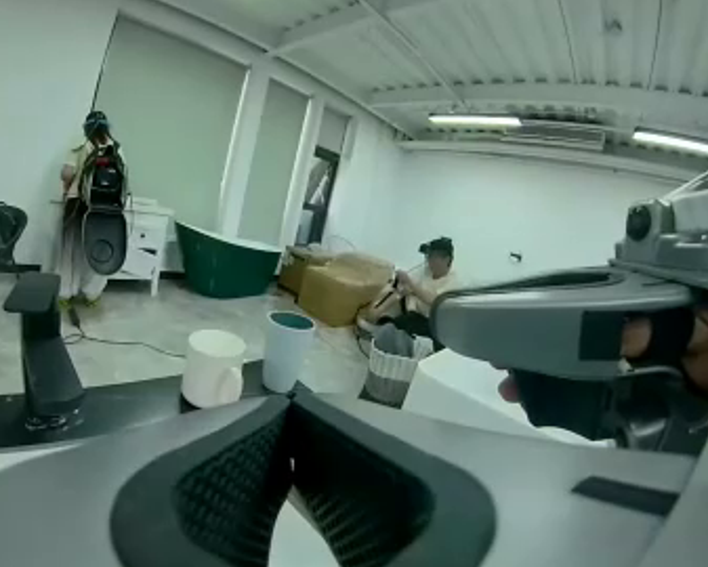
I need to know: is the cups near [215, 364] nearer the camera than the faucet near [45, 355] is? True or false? false
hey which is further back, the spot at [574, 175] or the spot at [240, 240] the spot at [574, 175]
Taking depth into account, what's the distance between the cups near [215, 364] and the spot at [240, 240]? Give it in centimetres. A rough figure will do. 326 cm
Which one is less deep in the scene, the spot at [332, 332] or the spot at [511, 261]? the spot at [332, 332]
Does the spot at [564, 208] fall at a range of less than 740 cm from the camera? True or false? true
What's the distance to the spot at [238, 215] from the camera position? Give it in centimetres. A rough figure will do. 340 cm
